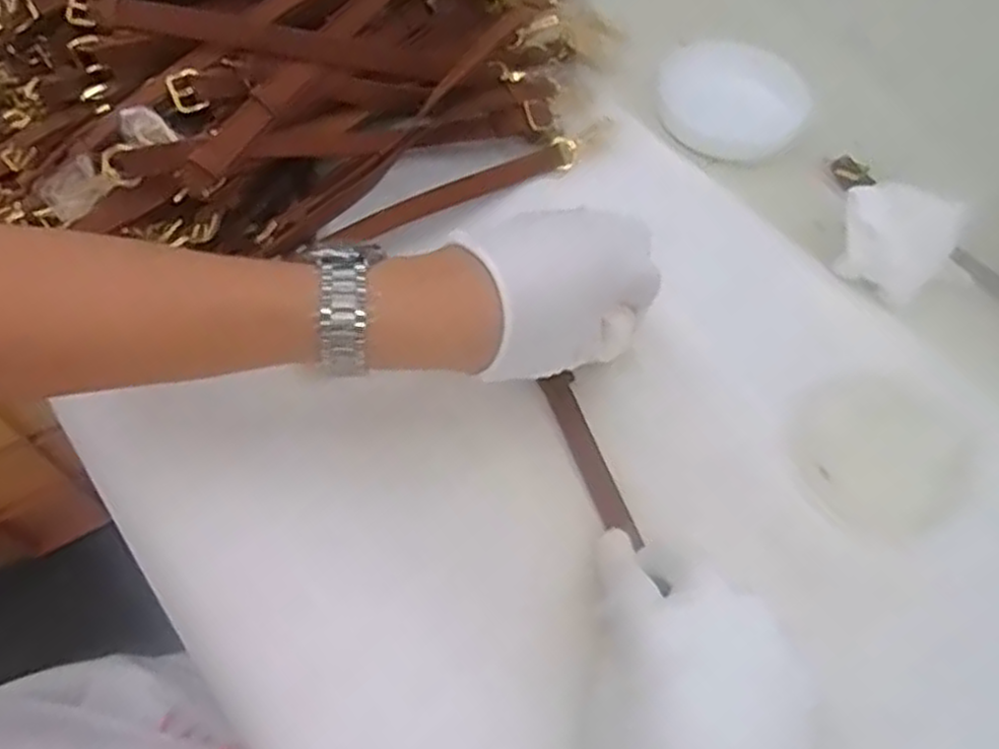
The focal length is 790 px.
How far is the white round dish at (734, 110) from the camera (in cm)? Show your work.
Opposite edges: (656, 102), (813, 102)
Physical size ≈ 12.1 cm
Size in the image = 813 - 656 = 157 px
Depth = focal length · physical size / size in the image = 790 · 12.1 / 157 = 60.9 cm
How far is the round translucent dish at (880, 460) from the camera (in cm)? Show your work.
Opposite edges: (790, 453), (970, 453)
Physical size ≈ 10.6 cm
Size in the image = 970 - 790 = 180 px
Depth = focal length · physical size / size in the image = 790 · 10.6 / 180 = 46.5 cm
